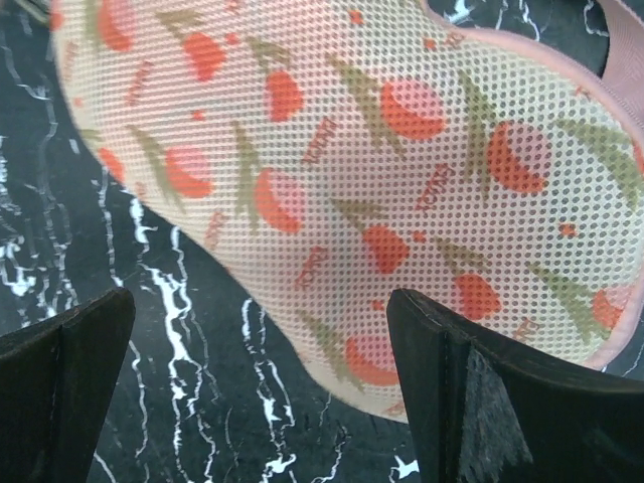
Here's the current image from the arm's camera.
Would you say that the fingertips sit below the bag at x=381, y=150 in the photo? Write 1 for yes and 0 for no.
1
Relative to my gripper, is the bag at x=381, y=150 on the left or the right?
right
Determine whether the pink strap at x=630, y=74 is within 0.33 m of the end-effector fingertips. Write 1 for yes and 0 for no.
1
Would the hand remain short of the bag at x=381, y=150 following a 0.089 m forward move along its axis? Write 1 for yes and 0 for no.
0
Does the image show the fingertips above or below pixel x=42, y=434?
above
